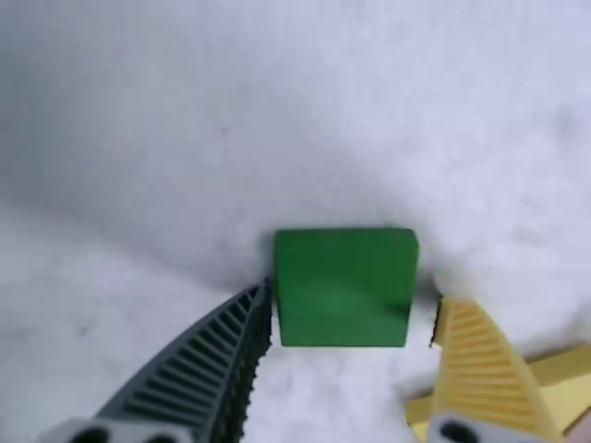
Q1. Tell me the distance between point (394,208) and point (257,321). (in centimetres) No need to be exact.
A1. 5 cm

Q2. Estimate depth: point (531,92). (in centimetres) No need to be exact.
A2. 9 cm

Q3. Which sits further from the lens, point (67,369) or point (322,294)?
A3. Point (67,369)

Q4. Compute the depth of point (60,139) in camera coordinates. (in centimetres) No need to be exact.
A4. 10 cm

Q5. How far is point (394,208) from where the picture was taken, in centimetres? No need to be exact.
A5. 10 cm

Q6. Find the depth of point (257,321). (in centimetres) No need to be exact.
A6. 11 cm

